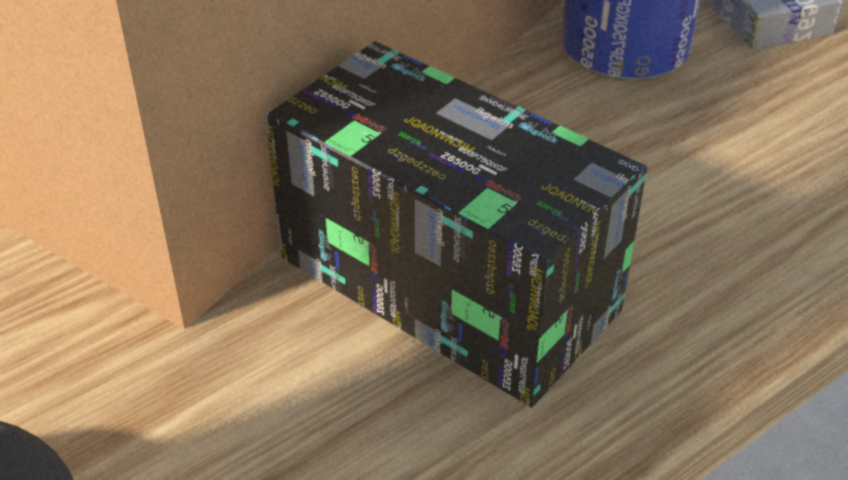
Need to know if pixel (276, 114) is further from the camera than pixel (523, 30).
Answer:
No
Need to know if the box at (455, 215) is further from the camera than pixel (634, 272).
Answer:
No
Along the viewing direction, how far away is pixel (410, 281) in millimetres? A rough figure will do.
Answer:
426 millimeters
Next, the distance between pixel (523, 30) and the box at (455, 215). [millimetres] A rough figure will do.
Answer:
240 millimeters
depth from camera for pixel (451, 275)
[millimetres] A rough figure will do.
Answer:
407 millimeters
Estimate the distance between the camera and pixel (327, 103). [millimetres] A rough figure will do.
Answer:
431 millimeters
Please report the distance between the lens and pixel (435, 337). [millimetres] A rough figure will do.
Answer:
436 millimeters
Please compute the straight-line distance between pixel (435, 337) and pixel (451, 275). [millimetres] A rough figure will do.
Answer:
38 millimeters
